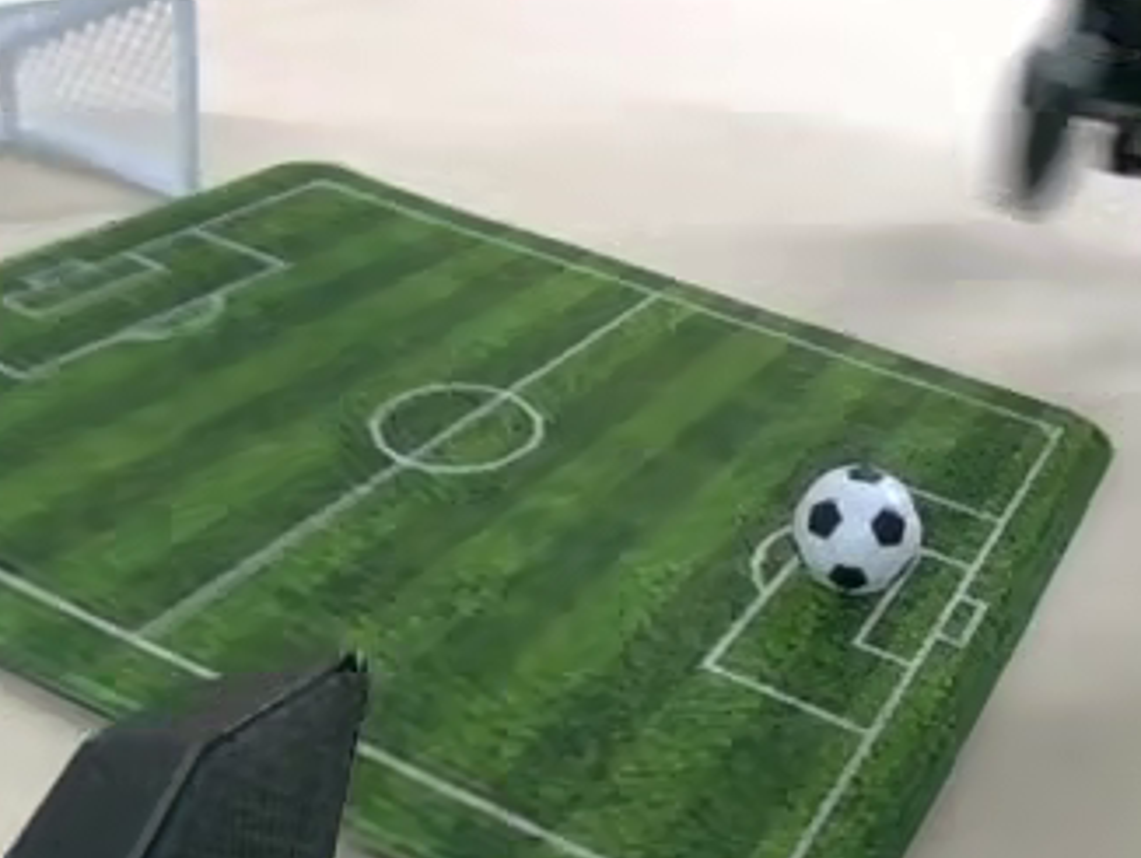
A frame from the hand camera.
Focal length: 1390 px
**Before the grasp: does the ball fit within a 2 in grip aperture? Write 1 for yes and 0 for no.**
1

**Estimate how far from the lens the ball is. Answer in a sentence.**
The distance from the camera to the ball is 9.5 in.

